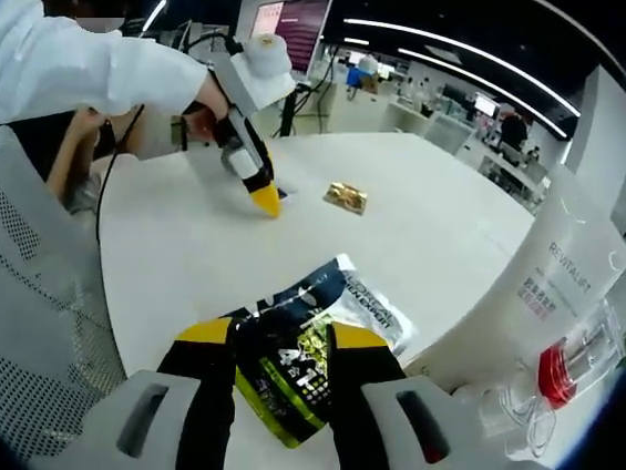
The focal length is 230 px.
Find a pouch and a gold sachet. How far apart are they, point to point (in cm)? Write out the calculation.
Pouch: at (305, 354), depth ~ 15.8 cm
Gold sachet: at (344, 197), depth ~ 35.2 cm
Difference in the image plane ~ 15.3 cm
Depth difference = 35.2 - 15.8 = 19.4 cm
Straight-line distance = sqrt(difference in the image plane**2 + depth difference**2) = sqrt(15.3**2 + 19.4**2) = 24.7 cm
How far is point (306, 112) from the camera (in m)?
3.482
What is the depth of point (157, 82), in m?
0.170
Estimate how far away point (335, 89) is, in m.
2.779
